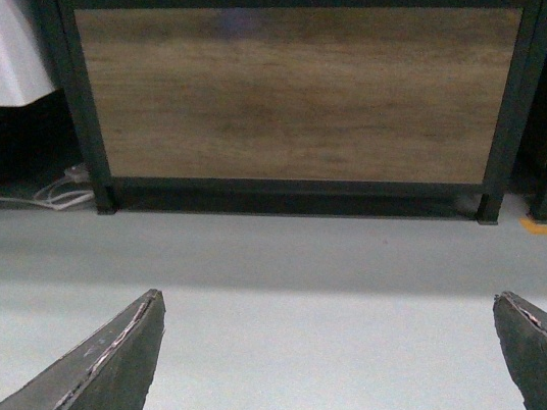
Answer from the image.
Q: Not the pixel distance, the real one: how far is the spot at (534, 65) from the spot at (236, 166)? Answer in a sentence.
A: I'd say 71.3 cm.
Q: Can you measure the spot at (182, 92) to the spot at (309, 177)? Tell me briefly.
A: Roughly 36.5 cm in a straight line.
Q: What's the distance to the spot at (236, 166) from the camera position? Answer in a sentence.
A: The depth is 103.6 cm.
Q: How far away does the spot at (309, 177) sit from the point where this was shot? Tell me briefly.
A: Depth: 102.8 cm.
